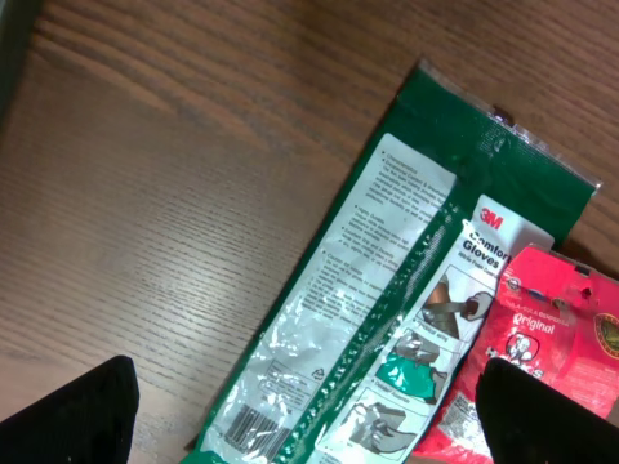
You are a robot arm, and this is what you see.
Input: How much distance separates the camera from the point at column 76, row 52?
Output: It's about 9.2 inches away.
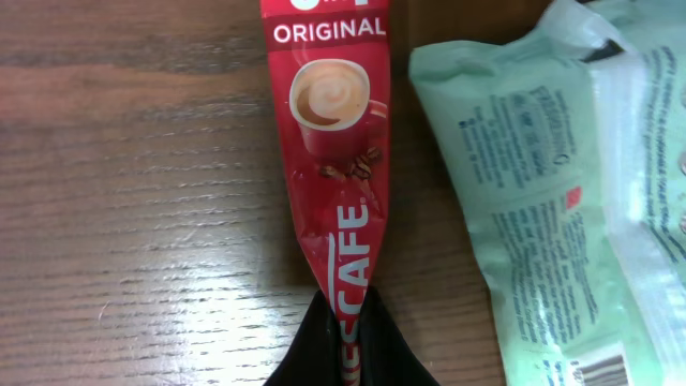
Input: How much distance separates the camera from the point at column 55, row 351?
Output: It's about 4.4 inches away.
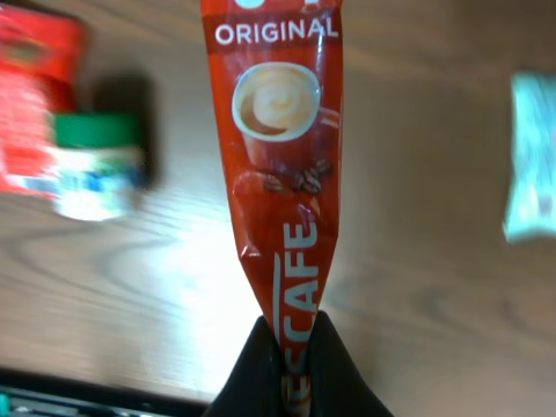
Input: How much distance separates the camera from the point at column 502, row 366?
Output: It's about 15.2 inches away.
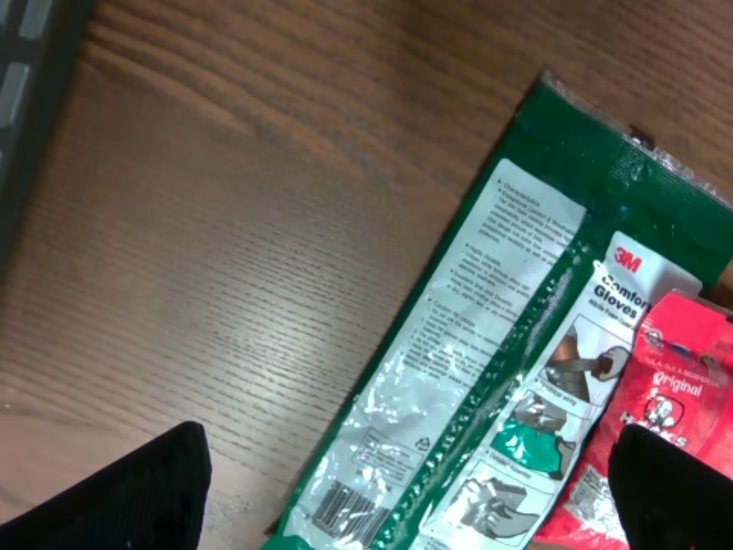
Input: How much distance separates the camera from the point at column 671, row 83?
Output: It's about 9.2 inches away.
